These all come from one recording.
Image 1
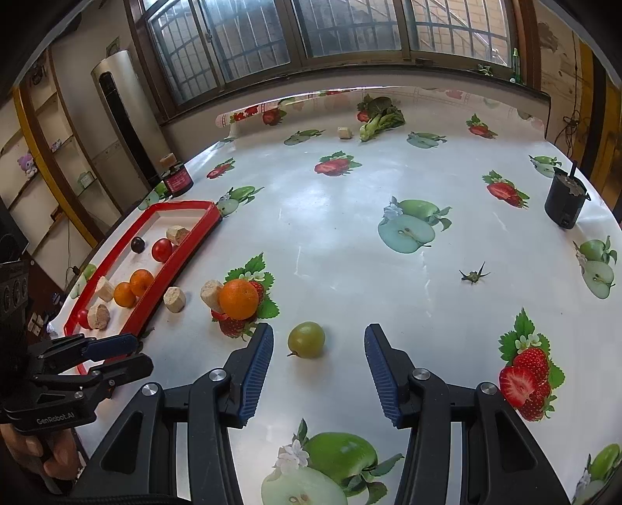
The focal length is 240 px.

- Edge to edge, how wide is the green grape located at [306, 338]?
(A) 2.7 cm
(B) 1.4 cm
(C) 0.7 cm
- (A) 2.7 cm
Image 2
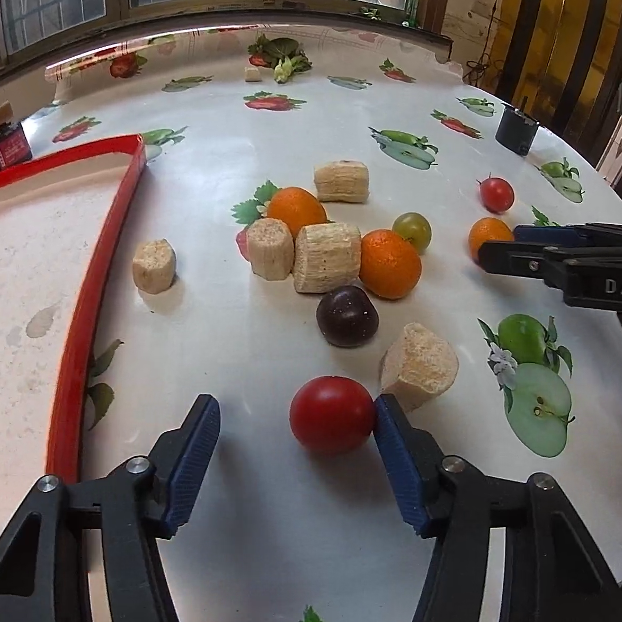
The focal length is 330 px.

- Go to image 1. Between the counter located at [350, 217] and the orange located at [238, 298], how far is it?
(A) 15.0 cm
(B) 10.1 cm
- (A) 15.0 cm
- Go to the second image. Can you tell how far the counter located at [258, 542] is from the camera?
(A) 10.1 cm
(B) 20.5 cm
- (A) 10.1 cm
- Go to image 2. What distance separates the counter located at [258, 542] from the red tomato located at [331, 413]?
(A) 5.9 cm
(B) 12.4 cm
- (A) 5.9 cm
